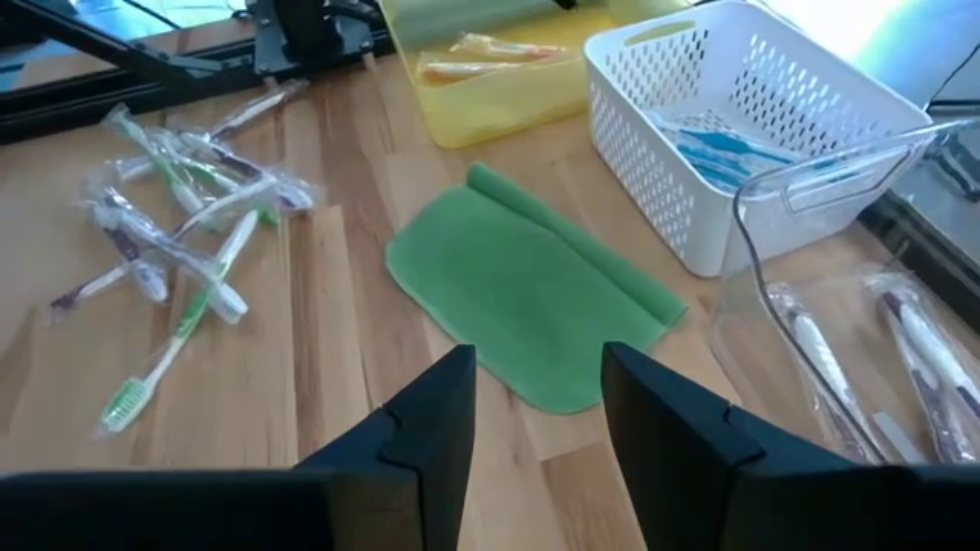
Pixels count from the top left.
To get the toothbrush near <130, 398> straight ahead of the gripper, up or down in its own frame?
down
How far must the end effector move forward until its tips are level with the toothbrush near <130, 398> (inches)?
6.5
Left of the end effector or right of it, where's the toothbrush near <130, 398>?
left
